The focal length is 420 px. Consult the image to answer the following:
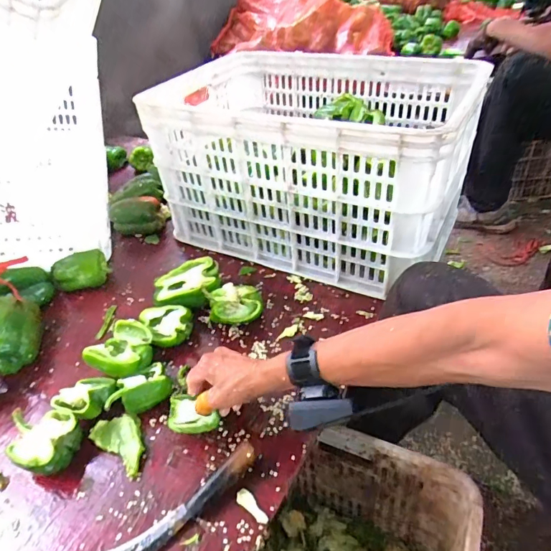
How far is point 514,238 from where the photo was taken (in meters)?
1.312

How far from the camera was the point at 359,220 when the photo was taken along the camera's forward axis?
625mm

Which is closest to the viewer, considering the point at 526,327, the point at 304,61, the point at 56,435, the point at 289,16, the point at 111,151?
the point at 526,327

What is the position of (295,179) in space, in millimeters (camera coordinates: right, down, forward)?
(31, -147, 635)

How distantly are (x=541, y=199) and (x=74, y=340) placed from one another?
58.62 inches

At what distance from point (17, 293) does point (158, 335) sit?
0.269m

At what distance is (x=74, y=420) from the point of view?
520 mm

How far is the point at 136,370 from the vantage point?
1.886ft

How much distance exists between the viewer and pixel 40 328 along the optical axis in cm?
68.1

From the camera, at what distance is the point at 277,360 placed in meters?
0.457

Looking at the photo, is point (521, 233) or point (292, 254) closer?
point (292, 254)

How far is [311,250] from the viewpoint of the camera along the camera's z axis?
709 millimetres

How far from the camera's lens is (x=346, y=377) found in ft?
1.390

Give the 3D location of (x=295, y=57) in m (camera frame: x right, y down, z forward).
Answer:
(0.042, -0.461, 0.886)

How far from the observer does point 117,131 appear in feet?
5.082

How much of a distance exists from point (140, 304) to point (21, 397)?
0.220m

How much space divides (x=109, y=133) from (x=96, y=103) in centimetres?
54.7

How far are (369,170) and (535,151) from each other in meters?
1.009

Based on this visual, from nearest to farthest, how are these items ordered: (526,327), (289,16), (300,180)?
(526,327) → (300,180) → (289,16)

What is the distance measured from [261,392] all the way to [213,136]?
408 mm

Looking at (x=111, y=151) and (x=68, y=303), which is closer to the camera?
(x=68, y=303)

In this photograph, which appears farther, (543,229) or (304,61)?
(543,229)

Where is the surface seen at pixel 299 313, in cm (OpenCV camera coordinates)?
(3.9, 6.1, 67.7)
